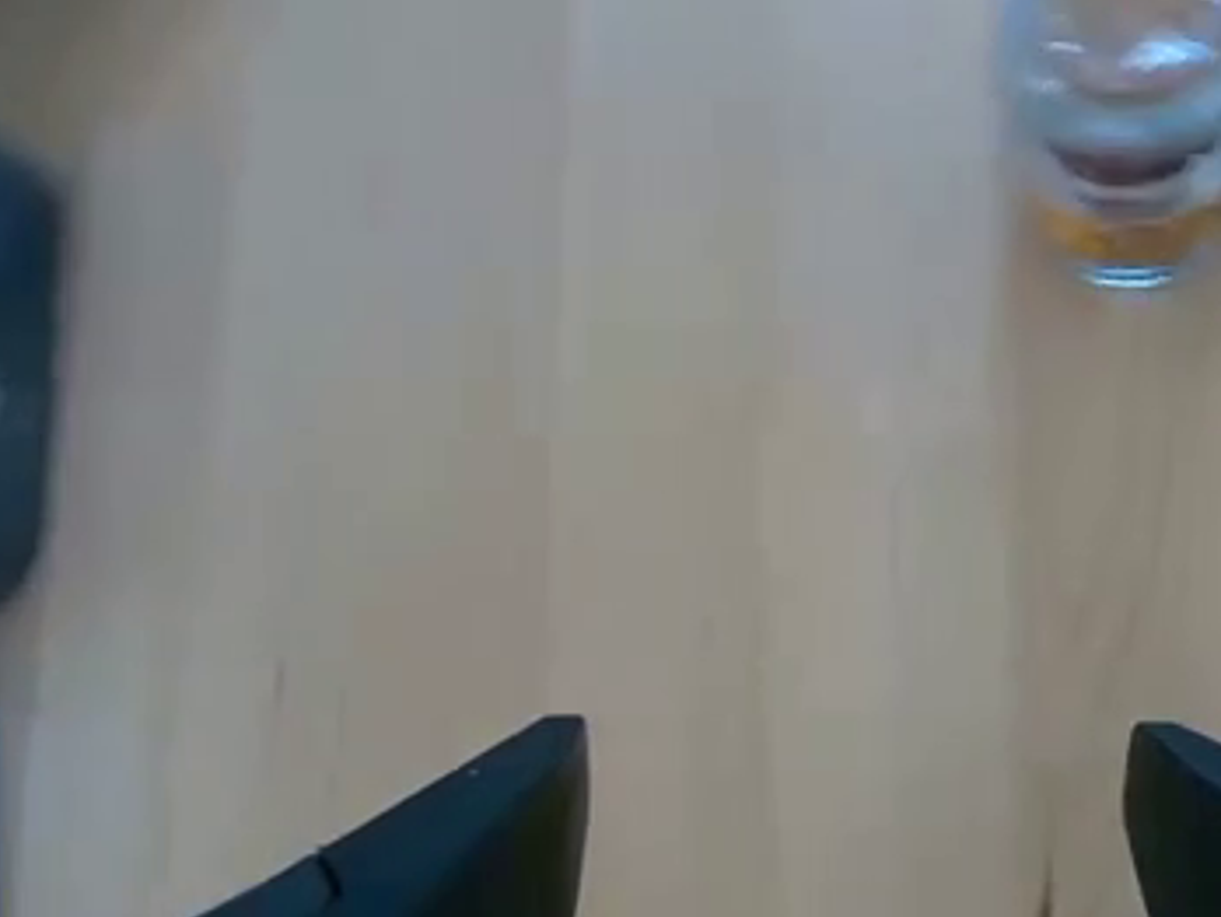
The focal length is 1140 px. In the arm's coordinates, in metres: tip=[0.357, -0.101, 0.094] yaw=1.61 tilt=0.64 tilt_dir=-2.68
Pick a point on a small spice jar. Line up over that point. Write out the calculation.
Small spice jar: pixel (1145, 15)
Where the gripper would land: (968, 800)
Offset right in the picture ~ 0.036 m
Offset up in the picture ~ 0.102 m
Picture right, in the arm's axes = (cos(yaw), sin(yaw)) = (cos(1.61), sin(1.61)) = (-0.039, 0.999)
Picture up, in the arm's axes = (-sin(yaw), cos(yaw)) = (-0.999, -0.039)
Move = offset right * picture right + offset up * picture up = 0.036 * (-0.039, 0.999) + 0.102 * (-0.999, -0.039) = (-0.103, 0.032) m
Goal = tip + move = (0.357, -0.101) + (-0.103, 0.032) = (0.254, -0.069) m
Length of the move = sqrt((-0.103)**2 + 0.032**2) = 0.108 m
Lined up already (within 0.02 m)? 0.108 >= 0.02, so no
